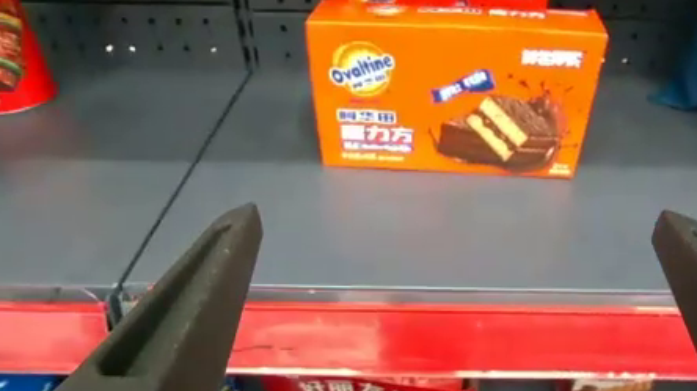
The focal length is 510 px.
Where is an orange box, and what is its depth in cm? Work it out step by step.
Position in the image: (452, 87)
Endpoints: (312, 85), (593, 95)
Span in the image = sqrt((593 - 312)^2 + (95 - 85)^2) = 281 px
Real span ≈ 17.5 cm
Depth = focal length * real span / span in the image = 510 * 17.5 / 281 = 31.8 cm
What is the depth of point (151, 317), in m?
0.083
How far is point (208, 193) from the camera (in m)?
0.328
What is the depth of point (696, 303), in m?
0.103
